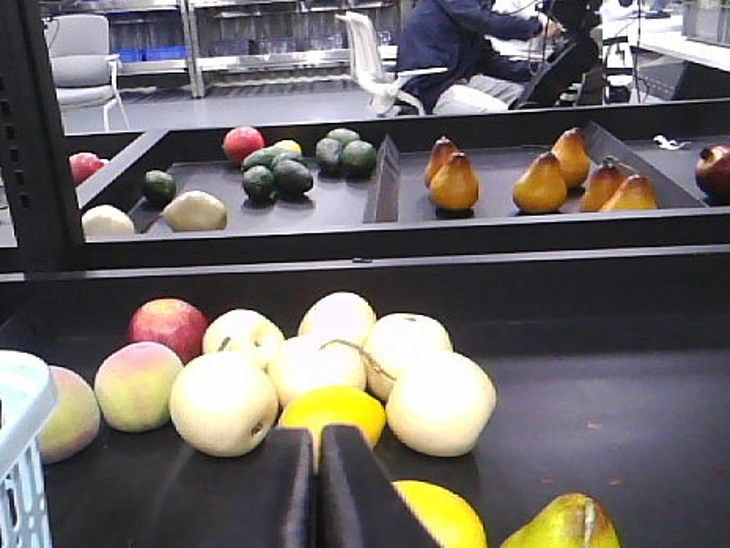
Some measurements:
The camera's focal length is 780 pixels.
Input: Distance of the yellow lemon seen at (332,410) from the lens?
Output: 57.7 cm
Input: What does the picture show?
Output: It shows a gripper reaching toward assorted fruit on black display shelves in an indoor workspace.
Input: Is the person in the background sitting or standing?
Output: The person is sitting.
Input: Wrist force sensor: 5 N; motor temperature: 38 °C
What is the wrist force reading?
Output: 5 N
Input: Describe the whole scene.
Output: Pale round fruits, peaches, a red fruit and yellow fruits sit on a black display shelf, with dark gripper fingers reaching in from below. A second black shelf behind holds brownish-orange pears, dark green fruits and more. In the background, a seated person, office chairs and metal shelving are visible.
Input: Roughly how far is the point at (277,488) from the yellow lemon seen at (332,410) in the actual scene?
Output: 48.9 cm
